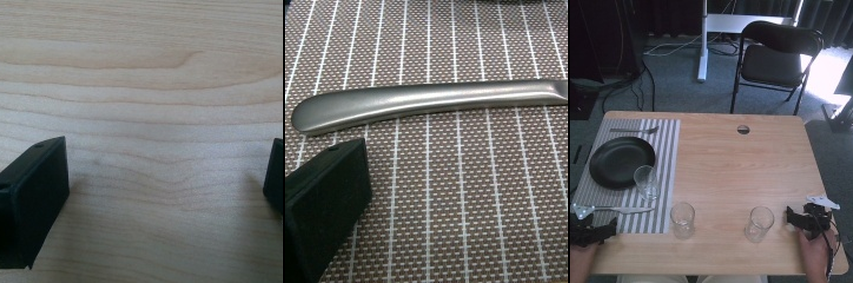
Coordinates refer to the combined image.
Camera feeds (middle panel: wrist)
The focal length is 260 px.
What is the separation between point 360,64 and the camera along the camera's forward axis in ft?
0.423

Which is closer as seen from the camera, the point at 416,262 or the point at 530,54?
the point at 416,262

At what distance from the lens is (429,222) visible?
93 mm

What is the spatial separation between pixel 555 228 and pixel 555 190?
0.014m

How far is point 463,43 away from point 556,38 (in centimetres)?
4.7

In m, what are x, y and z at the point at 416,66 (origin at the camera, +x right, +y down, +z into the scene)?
(-0.004, -0.036, 0.124)

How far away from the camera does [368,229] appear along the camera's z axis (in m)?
0.095

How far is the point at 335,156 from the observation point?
0.076 m

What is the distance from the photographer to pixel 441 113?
0.364ft

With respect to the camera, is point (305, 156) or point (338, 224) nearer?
point (338, 224)

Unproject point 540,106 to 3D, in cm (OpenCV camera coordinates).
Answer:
(5.0, -1.5, 10.5)

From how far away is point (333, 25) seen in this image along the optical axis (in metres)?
0.143

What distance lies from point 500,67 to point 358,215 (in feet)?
0.285

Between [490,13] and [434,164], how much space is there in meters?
0.090

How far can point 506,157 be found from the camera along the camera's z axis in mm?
98

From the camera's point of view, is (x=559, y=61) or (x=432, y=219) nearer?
(x=432, y=219)

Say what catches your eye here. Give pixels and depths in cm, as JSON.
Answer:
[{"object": "knife", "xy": [467, 100], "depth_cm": 10.6}]

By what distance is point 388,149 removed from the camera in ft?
0.353
